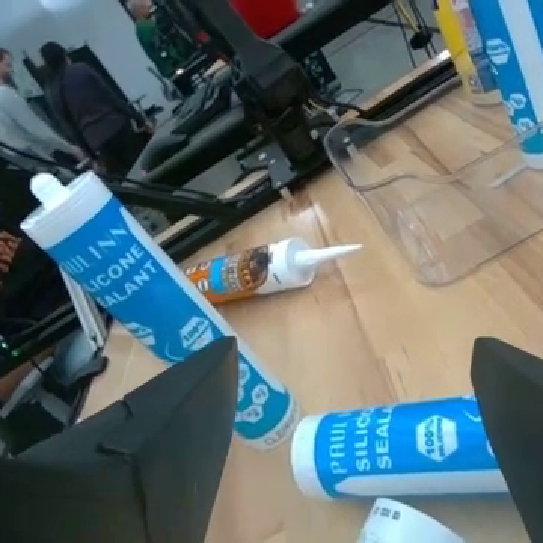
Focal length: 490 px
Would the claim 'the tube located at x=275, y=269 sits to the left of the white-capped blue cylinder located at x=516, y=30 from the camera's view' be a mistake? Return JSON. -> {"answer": "no"}
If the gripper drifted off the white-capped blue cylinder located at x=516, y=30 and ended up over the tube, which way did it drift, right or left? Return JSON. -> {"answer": "left"}
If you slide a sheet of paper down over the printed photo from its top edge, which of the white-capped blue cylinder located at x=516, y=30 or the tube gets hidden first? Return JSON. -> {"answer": "the white-capped blue cylinder"}
